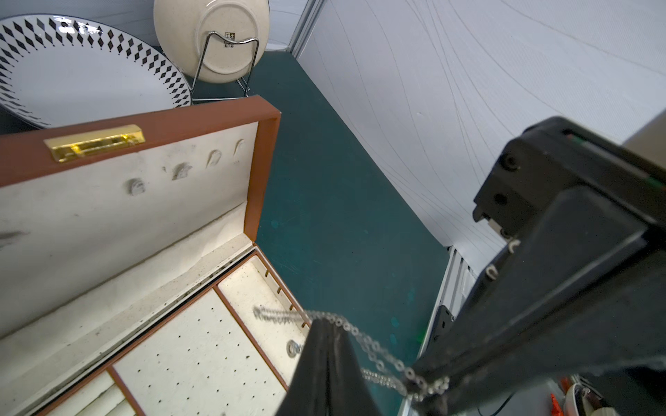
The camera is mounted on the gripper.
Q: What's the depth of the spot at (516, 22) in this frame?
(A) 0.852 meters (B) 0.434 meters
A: B
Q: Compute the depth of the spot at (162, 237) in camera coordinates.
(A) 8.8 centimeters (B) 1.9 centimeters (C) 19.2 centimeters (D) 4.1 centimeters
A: C
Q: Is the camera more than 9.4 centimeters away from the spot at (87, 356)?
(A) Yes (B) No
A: A
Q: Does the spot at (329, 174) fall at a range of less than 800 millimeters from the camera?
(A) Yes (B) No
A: A
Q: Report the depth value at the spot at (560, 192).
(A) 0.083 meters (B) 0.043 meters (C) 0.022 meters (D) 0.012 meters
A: A
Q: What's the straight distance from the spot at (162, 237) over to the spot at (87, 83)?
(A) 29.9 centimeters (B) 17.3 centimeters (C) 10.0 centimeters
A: A
